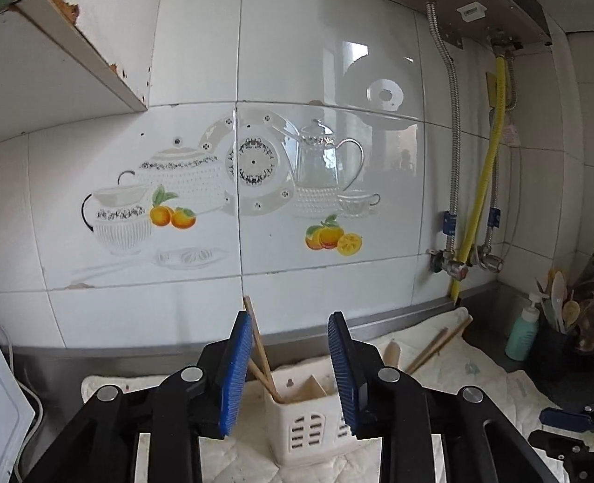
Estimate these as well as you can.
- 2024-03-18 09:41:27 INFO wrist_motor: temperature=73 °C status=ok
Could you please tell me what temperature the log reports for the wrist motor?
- 73 °C
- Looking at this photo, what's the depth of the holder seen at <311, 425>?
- Approx. 28.9 cm.
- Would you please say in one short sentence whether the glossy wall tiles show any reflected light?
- Yes, bright reflections are visible on the glossy tiles.
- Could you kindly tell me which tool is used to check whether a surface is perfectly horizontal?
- A spirit level
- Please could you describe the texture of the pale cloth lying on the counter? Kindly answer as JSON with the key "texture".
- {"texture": "quilted"}
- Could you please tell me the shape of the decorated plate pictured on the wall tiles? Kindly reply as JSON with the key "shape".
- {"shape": "round"}
